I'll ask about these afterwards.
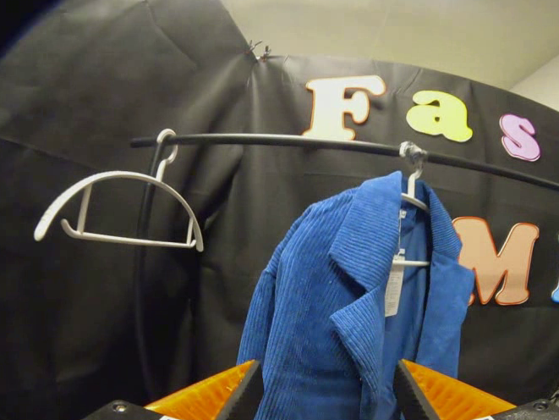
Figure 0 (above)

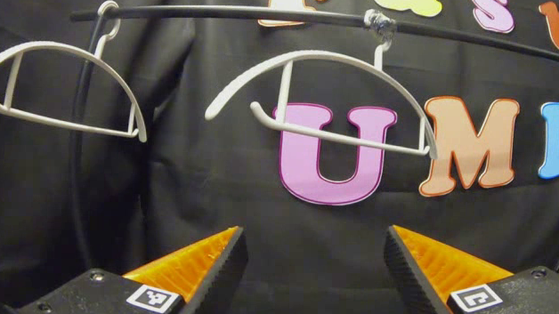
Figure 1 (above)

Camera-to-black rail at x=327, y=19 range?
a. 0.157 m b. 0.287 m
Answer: b
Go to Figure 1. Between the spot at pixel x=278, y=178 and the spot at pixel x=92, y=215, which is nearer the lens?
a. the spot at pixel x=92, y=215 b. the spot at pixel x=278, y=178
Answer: a
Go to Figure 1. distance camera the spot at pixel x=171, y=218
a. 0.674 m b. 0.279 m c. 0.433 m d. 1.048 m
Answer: a
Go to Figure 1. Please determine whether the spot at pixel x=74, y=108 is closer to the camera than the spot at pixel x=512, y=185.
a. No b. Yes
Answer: b
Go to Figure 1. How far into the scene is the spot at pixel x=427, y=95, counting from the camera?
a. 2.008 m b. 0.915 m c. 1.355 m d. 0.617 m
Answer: d
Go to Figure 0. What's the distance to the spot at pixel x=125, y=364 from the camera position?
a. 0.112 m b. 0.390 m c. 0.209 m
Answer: b
